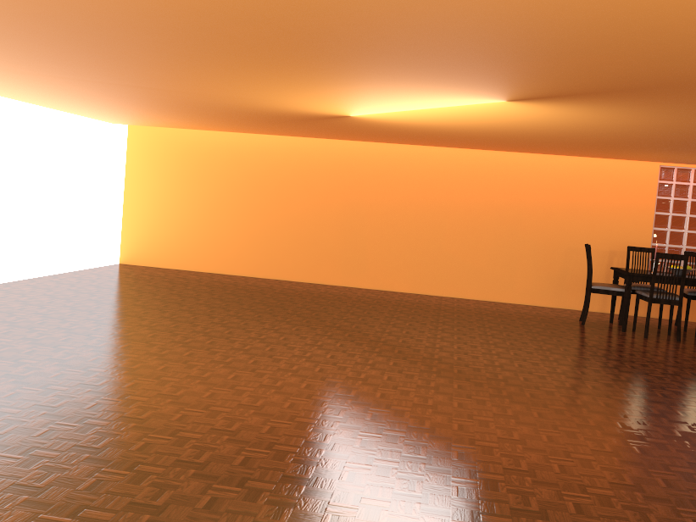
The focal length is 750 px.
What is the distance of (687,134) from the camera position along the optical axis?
541 cm

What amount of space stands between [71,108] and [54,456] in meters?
5.30

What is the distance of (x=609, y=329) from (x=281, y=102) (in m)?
4.03

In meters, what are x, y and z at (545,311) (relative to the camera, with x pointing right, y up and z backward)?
(2.17, -0.55, -8.34)

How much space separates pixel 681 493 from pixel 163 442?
2090mm

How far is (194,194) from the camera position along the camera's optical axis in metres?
9.25

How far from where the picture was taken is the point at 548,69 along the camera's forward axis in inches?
134

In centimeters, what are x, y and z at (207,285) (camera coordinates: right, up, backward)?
(-152, -26, -810)

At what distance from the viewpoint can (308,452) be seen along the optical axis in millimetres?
3114

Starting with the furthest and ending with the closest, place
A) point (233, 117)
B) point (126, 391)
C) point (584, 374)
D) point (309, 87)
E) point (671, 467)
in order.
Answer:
point (233, 117)
point (584, 374)
point (309, 87)
point (126, 391)
point (671, 467)

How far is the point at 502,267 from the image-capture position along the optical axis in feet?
28.8

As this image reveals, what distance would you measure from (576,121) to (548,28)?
8.81 feet

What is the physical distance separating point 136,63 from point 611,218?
6.09 m

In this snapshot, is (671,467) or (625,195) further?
(625,195)

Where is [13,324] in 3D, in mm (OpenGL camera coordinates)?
(-2305, -442, -5146)

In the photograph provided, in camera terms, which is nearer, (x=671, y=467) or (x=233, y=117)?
(x=671, y=467)

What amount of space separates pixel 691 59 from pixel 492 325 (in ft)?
13.9

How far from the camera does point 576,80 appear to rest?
362 centimetres

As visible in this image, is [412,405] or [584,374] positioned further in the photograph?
[584,374]

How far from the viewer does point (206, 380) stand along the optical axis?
13.6 ft

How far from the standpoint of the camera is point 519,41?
2904mm

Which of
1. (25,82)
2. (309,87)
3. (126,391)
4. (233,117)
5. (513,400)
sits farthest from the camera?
(233,117)

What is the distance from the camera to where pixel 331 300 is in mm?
7745
